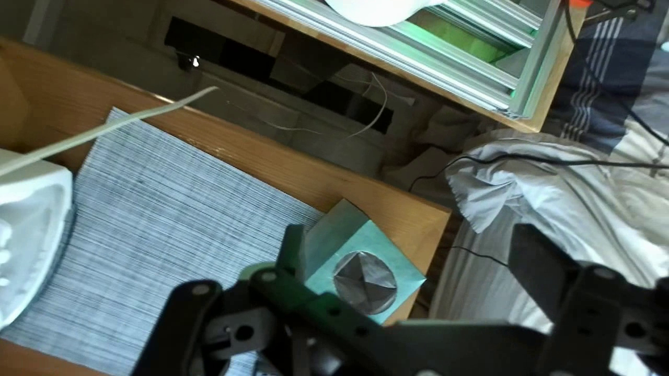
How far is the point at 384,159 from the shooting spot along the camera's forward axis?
1.237 metres

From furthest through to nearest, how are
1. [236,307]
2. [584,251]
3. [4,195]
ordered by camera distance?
[584,251]
[4,195]
[236,307]

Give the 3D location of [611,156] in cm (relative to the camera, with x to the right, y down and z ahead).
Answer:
(47.2, -5.7, 65.8)

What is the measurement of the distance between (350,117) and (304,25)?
2.322 feet

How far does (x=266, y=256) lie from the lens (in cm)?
55.2

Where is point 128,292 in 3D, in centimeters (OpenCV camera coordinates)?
(-28.1, 13.9, 52.0)

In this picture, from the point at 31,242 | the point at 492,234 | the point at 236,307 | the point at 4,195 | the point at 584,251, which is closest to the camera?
the point at 236,307

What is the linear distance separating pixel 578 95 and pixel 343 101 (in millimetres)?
590

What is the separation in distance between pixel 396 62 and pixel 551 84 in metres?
0.215

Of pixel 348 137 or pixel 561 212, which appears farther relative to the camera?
pixel 348 137

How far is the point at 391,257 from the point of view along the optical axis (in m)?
0.450

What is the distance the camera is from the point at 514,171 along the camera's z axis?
0.715 m

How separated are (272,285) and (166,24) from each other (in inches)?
43.31

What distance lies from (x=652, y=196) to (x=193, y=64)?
103.5cm

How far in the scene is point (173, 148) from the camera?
503 mm

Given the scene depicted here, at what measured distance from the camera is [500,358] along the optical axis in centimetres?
8.4

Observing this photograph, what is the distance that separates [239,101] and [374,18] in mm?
784

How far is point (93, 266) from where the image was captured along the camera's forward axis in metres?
0.505

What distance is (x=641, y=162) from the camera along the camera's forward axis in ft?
2.157

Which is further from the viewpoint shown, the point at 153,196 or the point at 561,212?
the point at 561,212

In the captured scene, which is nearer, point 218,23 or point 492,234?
point 492,234

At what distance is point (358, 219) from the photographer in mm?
467

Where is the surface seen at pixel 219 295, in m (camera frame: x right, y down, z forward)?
(-0.033, 0.030, 0.107)
